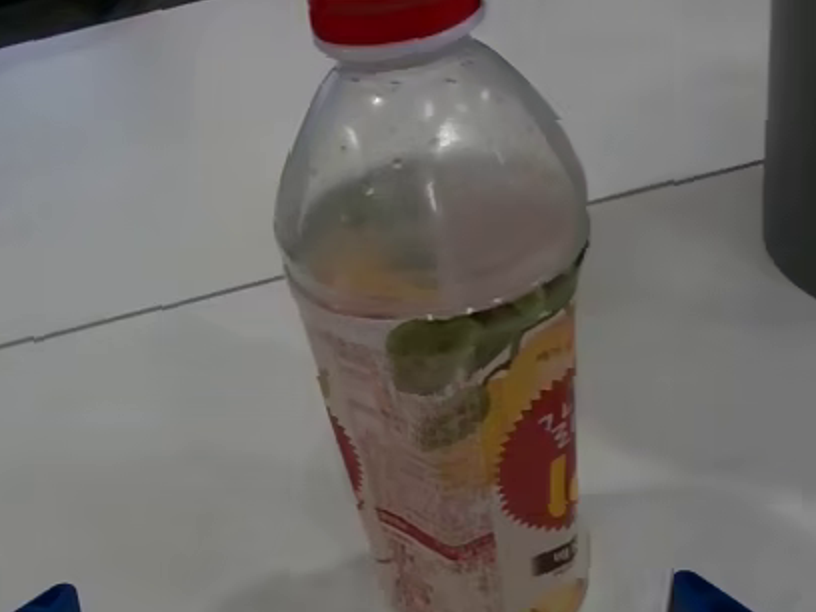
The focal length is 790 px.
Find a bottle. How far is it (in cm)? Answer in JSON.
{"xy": [431, 237], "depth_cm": 14.8}
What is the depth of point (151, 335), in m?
0.408
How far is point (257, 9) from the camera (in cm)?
76.6
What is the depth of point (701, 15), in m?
0.590
